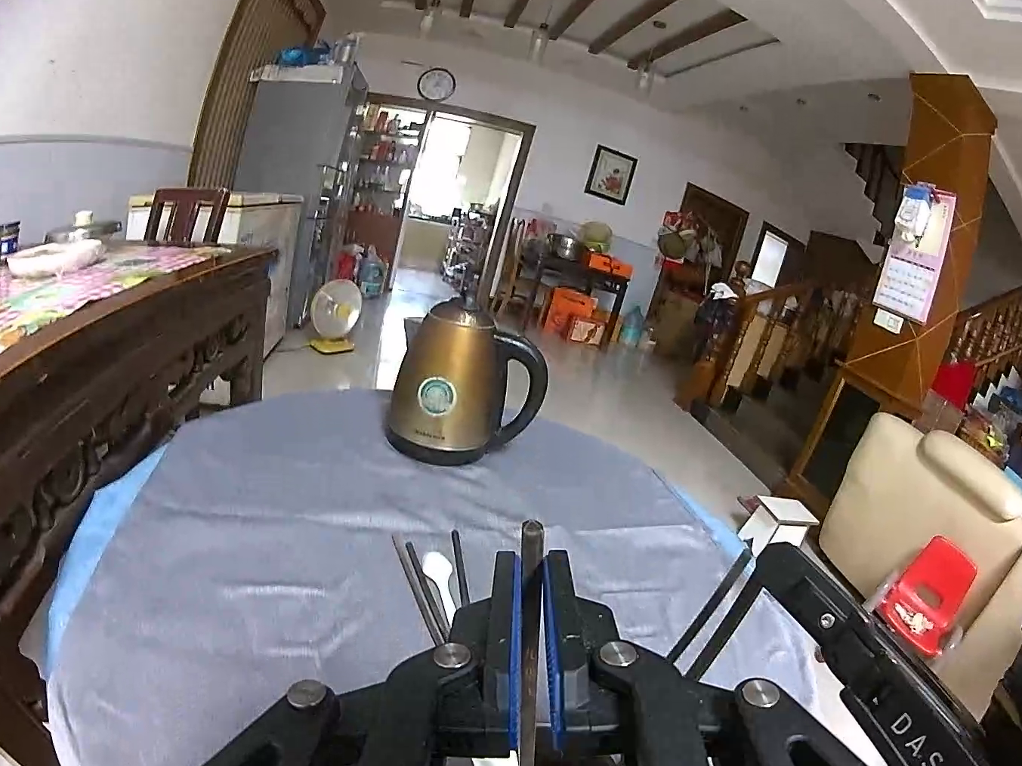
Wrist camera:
Q1. With the camera as the reference point, is the brass kettle near (451, 385) closer or farther than the cream armchair near (909, 487)?
A1. closer

Q2. Quick check: is the brass kettle near (451, 385) too wide for fingers that open to 40 cm? Answer yes or no.
A2. No

Q3. Given that the cream armchair near (909, 487) won't move, must the brass kettle near (451, 385) go left or right to reach it?
A3. right

